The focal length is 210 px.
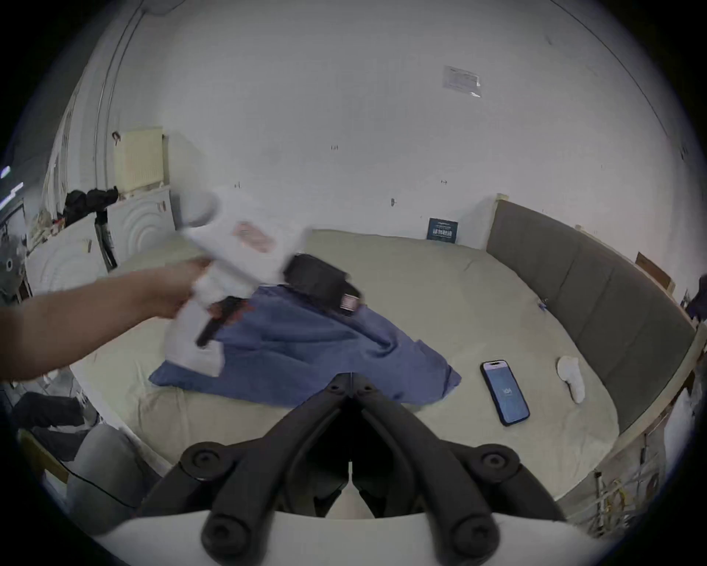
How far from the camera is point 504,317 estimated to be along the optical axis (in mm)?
504

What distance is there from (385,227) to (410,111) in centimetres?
68.7

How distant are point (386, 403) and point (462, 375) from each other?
0.378 metres

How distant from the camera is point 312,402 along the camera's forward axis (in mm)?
80

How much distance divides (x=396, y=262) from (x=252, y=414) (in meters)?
0.688

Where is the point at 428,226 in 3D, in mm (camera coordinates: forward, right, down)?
(1148, 436, -334)

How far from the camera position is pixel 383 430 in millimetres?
62

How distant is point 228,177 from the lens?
3.628 ft

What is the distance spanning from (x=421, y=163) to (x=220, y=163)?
4.165 feet

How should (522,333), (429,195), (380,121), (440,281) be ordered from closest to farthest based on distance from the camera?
(522,333)
(440,281)
(380,121)
(429,195)

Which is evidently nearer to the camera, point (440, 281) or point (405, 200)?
point (440, 281)

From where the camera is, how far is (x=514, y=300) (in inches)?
22.36

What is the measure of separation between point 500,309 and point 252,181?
1422mm

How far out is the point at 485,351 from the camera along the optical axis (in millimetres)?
410

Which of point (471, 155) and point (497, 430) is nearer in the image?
point (497, 430)

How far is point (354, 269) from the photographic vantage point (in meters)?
0.732

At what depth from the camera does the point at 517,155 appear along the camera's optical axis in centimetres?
83.6

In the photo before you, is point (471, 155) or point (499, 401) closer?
point (499, 401)

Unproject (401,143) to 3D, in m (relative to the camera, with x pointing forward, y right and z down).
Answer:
(0.939, 0.256, -0.749)

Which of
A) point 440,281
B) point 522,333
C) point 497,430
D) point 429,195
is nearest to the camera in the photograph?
point 497,430

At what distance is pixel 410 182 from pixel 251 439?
1.223 meters

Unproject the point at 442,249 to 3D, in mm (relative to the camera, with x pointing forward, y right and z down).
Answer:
(973, 442, -168)

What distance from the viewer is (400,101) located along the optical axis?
0.816 m
